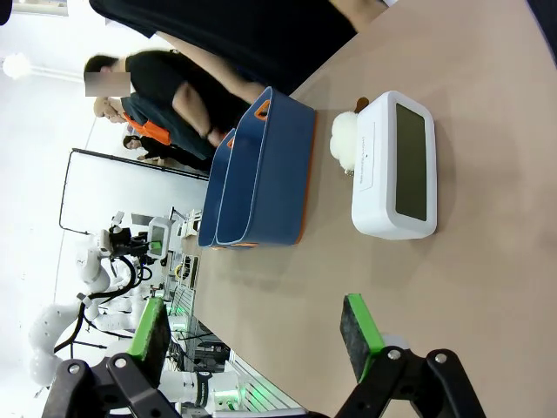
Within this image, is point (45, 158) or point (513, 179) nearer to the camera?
point (513, 179)

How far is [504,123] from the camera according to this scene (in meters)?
0.22

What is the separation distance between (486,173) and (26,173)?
4.51 m

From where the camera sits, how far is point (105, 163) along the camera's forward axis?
3.34 meters

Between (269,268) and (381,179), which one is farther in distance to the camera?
(269,268)

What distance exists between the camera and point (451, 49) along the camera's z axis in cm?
28.2

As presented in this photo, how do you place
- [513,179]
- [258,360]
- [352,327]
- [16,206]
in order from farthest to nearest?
[16,206]
[258,360]
[513,179]
[352,327]

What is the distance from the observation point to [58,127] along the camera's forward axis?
336.7 cm

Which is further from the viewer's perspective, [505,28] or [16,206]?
[16,206]

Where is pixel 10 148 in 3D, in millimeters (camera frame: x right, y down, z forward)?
(-3597, -892, 3026)

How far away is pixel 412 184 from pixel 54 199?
419.3 centimetres

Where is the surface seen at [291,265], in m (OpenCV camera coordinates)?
(0.020, 0.085, 0.529)

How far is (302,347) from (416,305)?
21.9 centimetres

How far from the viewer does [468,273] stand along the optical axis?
9.16 inches

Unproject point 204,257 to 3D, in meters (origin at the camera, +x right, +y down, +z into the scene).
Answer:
(-0.301, 0.169, 1.232)

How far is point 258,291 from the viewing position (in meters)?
0.64

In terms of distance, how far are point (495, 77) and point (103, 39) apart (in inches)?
174.81

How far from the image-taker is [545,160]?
0.18m

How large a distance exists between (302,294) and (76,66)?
4646mm

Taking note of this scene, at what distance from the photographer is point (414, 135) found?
273 mm

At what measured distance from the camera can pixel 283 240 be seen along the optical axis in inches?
20.03

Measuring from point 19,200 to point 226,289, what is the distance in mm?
3855

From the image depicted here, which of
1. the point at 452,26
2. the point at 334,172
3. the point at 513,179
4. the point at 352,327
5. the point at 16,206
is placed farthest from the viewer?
the point at 16,206
